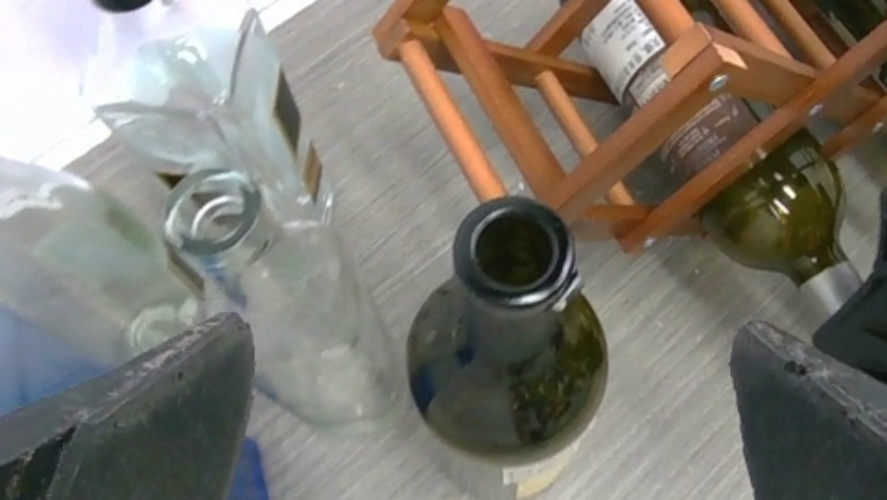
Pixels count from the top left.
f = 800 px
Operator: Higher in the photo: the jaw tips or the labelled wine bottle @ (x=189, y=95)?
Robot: The labelled wine bottle @ (x=189, y=95) is higher in the photo.
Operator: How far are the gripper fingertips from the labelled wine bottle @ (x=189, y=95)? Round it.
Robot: The straight-line distance between the gripper tips and the labelled wine bottle @ (x=189, y=95) is 23 centimeters.
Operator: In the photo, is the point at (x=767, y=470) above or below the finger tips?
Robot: In the photo, the point at (x=767, y=470) is below the finger tips.
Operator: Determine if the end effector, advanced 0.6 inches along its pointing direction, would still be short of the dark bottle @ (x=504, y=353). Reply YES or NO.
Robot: YES
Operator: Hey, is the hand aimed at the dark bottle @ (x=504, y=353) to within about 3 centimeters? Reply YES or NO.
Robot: NO
